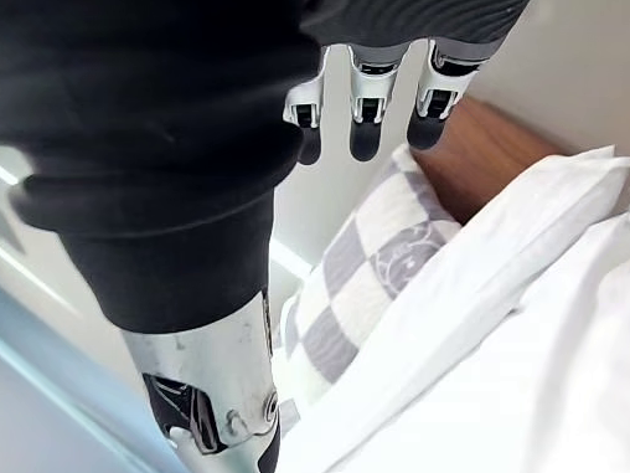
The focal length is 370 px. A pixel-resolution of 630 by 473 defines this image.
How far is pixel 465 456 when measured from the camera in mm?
314

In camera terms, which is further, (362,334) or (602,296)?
(362,334)

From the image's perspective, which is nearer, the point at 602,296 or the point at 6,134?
the point at 6,134

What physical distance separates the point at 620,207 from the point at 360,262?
43.6cm

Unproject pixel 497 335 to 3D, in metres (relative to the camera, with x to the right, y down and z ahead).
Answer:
(0.186, 0.101, 0.383)

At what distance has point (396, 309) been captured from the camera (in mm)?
635

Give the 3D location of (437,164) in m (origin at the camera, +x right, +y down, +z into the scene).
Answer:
(0.242, -0.142, 0.743)

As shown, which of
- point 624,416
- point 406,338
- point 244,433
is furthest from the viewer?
point 406,338

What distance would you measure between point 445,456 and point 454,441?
15 mm

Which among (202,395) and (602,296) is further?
(602,296)

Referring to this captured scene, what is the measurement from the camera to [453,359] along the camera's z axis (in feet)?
1.43

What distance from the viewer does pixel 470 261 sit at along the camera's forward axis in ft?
1.50

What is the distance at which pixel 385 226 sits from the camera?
73.4 cm

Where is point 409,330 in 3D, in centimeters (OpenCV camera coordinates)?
(13.8, 13.6, 54.4)

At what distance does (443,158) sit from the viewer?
73.4 cm

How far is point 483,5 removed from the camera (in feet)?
0.24

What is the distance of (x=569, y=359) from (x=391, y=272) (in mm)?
404

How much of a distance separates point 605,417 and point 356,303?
511 millimetres

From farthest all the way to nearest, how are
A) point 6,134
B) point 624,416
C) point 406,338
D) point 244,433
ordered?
point 406,338 > point 624,416 > point 244,433 > point 6,134

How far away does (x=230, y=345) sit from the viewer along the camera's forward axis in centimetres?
6.0

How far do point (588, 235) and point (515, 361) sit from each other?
0.14m

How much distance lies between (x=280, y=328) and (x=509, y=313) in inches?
26.99

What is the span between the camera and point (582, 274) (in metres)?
0.33
